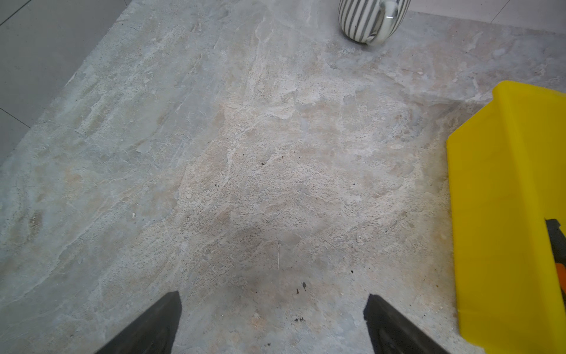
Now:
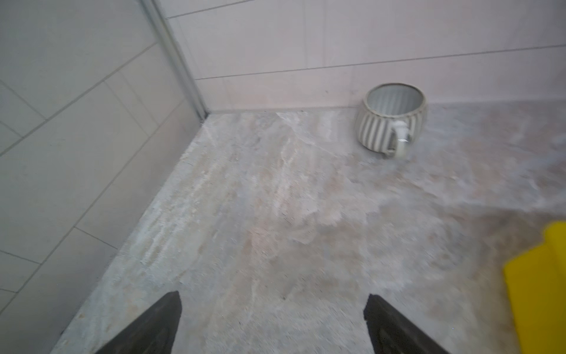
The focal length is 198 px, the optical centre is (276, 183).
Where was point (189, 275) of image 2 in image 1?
[149, 144]
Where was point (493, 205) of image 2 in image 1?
[446, 97]
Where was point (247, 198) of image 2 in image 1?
[216, 73]
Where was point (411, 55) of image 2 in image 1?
out of view
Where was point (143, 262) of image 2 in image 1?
[80, 131]
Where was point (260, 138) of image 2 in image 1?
[228, 12]
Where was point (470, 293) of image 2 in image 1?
[421, 157]
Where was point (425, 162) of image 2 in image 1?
[399, 58]
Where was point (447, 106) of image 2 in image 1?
[422, 12]
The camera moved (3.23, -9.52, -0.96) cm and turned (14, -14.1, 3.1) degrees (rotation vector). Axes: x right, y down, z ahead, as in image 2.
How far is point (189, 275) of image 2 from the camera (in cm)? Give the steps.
Same point in image 1: (149, 144)
Lens distortion: small, but non-square pixels can throw off triangulation
Depth by eye ≈ 27.8 cm
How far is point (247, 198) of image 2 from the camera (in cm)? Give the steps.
Same point in image 1: (216, 73)
Lens distortion: small, but non-square pixels can throw off triangulation
Depth by eye ≈ 33.7 cm
